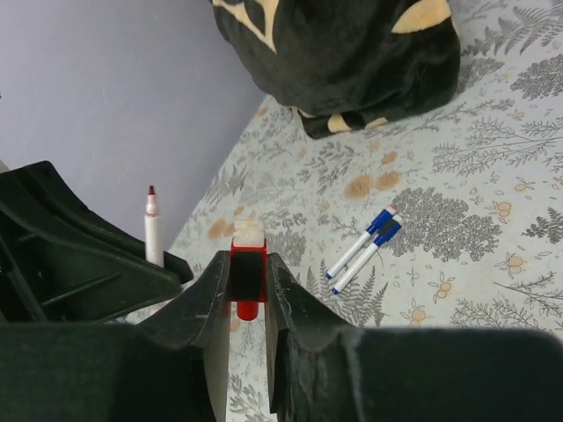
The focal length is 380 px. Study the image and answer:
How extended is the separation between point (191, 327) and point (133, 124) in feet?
2.402

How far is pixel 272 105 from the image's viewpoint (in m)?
0.822

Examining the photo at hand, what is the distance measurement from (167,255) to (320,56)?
0.374 meters

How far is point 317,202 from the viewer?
1.807 ft

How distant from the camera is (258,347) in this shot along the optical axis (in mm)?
465

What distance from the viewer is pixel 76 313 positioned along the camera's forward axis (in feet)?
0.700

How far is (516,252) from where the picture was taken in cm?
34.9

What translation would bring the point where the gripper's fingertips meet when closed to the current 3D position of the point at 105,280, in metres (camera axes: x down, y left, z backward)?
(0.019, 0.087, -0.058)

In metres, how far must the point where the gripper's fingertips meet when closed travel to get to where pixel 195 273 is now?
0.513

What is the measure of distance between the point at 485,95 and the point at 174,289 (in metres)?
0.439

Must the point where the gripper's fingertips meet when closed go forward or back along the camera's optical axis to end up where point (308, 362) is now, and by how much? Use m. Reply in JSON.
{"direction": "back", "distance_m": 0.103}

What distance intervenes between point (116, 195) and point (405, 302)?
1.866ft

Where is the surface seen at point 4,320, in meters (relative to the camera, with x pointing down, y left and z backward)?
(0.060, 0.152, -0.195)

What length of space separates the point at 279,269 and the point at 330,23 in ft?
1.416

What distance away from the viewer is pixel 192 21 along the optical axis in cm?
78.1

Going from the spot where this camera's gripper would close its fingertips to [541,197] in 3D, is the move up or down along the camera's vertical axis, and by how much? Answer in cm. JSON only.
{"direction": "up", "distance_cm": 3.2}

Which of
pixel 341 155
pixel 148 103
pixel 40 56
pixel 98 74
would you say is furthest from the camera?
pixel 148 103

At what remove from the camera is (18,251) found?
0.647 feet

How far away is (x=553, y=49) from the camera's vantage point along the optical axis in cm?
45.0

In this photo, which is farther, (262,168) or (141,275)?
(262,168)

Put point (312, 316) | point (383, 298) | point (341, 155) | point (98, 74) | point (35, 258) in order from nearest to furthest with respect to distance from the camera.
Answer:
point (312, 316)
point (35, 258)
point (383, 298)
point (341, 155)
point (98, 74)

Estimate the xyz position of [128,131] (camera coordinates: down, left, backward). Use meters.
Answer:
(-0.155, 0.299, -0.722)

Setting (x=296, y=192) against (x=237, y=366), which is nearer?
(x=237, y=366)

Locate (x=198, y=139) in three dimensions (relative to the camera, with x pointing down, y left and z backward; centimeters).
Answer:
(-15.6, 18.2, -81.9)

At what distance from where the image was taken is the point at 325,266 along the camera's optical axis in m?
0.473

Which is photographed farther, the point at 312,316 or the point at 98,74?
the point at 98,74

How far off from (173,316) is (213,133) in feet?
2.605
